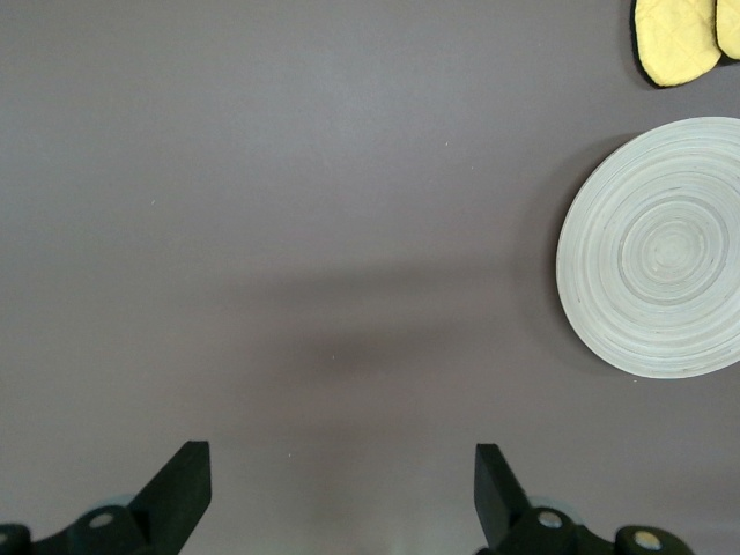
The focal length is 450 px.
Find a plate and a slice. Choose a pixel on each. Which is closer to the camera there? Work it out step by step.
Plate: pixel (649, 265), depth ≈ 52.3 cm
Slice: pixel (676, 49), depth ≈ 47.0 cm
Compare the depths: 47.0 < 52.3
Closer: slice
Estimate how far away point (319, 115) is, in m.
0.496
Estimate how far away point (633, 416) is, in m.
0.585
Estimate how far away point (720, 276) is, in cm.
52.5
